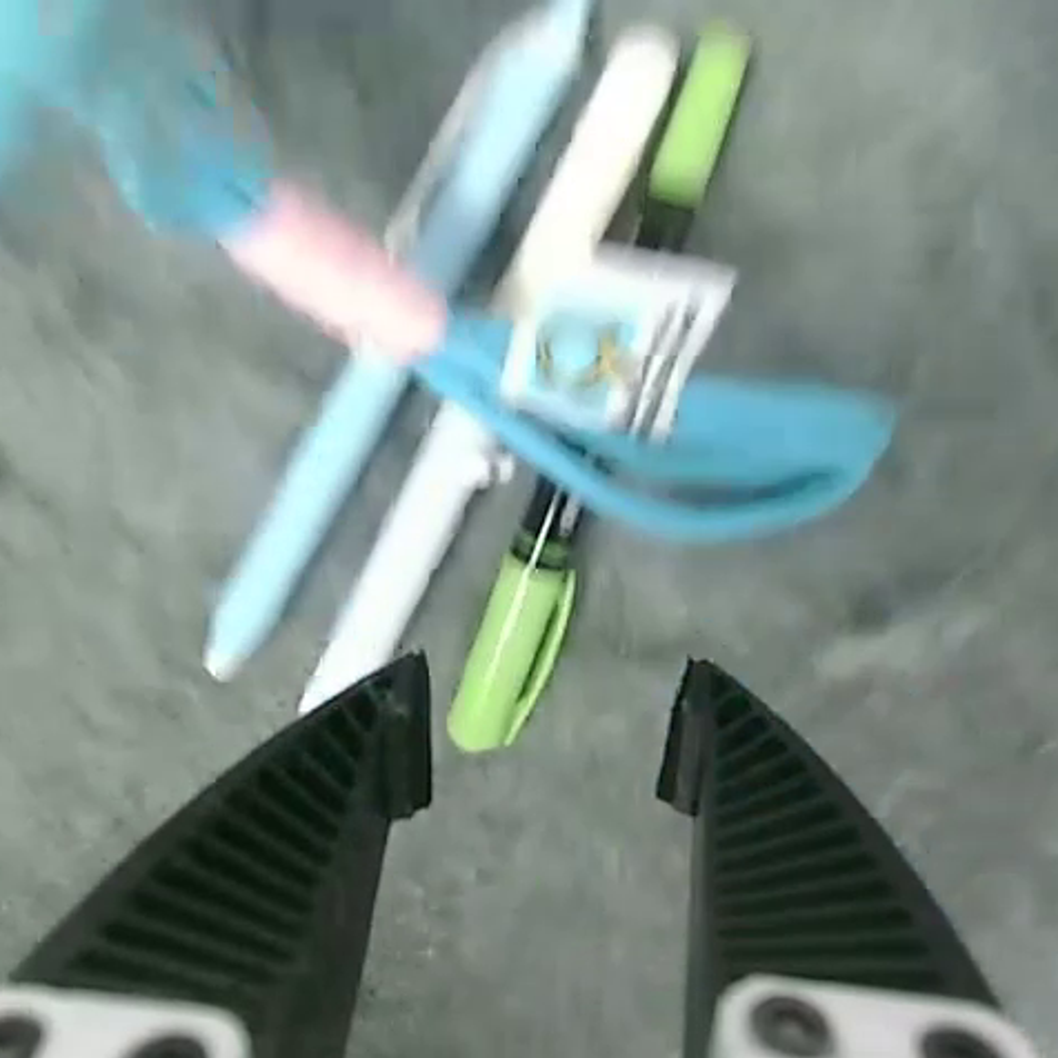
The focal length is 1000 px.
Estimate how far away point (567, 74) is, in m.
0.173
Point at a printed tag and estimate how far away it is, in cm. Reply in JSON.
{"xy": [601, 356], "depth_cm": 17.1}
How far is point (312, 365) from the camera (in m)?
0.185
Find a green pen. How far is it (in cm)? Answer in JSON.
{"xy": [516, 645], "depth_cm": 19.0}
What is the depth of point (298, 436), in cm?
18.8
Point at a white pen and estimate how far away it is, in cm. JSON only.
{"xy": [458, 465], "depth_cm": 18.2}
